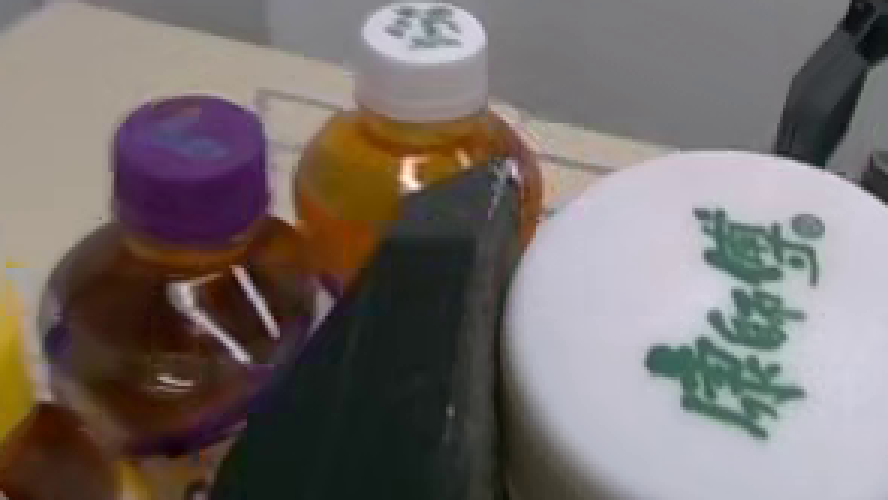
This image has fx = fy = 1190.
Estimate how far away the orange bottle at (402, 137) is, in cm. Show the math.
Physical size ≈ 5.0 cm
Edge pixels: (300, 165), (494, 113)
Size in the image = √((494 − 300)² + (165 − 113)²) = 201 px
Depth = focal length × physical size ÷ size in the image = 1190 × 5.0 ÷ 201 = 29.6 cm
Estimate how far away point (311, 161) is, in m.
0.294
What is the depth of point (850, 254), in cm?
8.1
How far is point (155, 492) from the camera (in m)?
0.242
